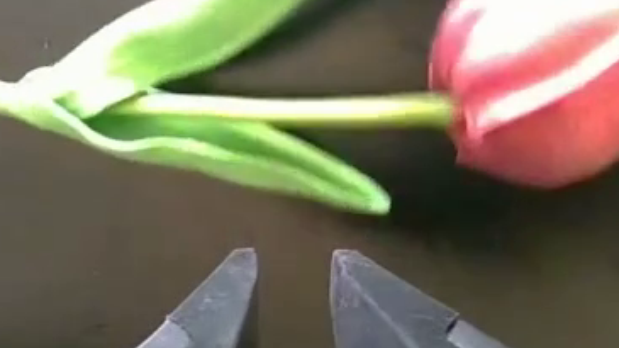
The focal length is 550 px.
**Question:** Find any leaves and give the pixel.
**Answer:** (209, 136)

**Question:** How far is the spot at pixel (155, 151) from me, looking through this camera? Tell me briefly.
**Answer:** About 12.4 cm.

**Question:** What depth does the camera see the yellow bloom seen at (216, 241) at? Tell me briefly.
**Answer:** I don't see any yellow bloom in this image.

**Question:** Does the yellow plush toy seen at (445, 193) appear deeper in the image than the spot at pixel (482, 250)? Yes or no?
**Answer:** I don't see a yellow plush toy.

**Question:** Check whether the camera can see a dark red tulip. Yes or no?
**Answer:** yes

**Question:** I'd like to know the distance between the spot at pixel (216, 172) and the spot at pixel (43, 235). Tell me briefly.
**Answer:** Around 6.9 cm, point to point.

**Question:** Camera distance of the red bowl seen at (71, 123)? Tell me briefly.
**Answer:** No red bowl in view, so I can't say.

